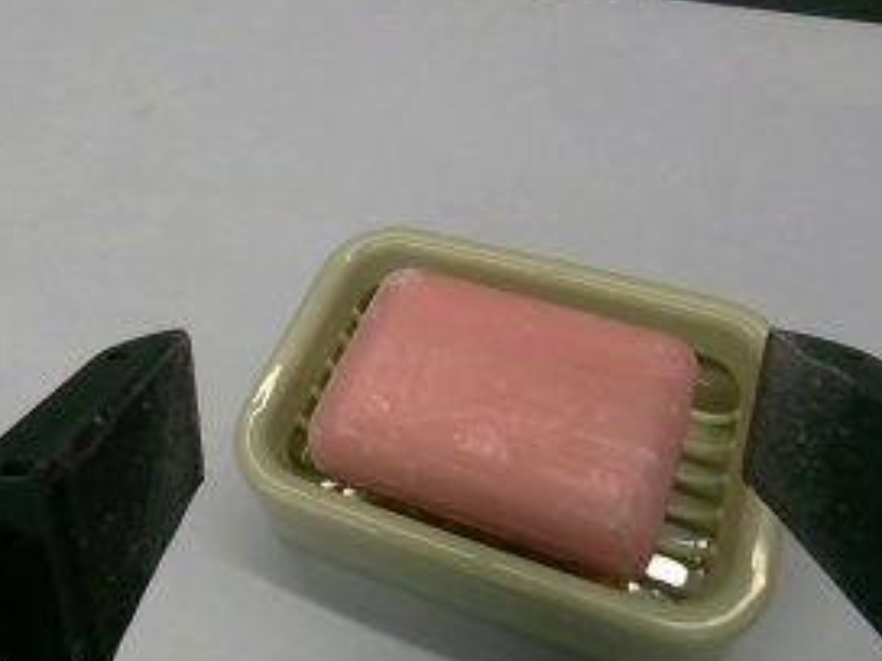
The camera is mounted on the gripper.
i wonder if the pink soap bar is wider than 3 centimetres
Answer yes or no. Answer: Yes.
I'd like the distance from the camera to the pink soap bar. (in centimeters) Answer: Approximately 14.7 centimetres.
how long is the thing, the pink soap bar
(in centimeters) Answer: Approximately 7.3 centimetres.
